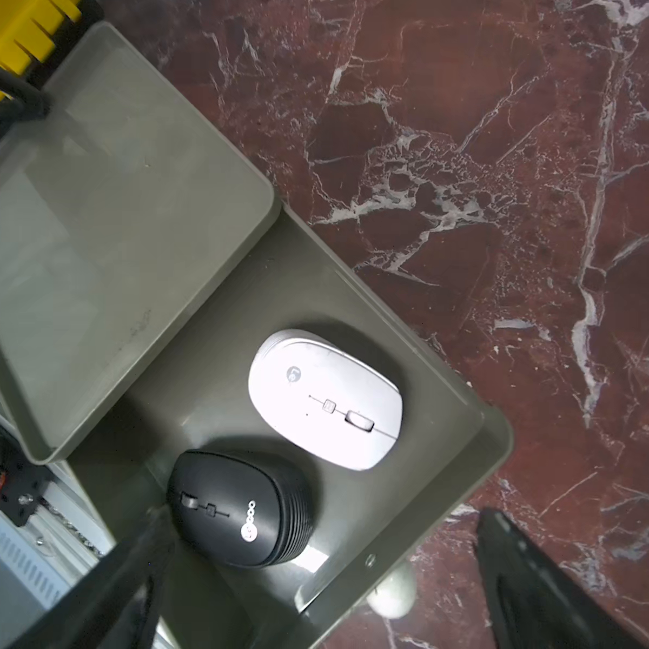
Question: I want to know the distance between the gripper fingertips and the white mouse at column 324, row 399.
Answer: approx 114 mm

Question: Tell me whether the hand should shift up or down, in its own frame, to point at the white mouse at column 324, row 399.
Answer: down

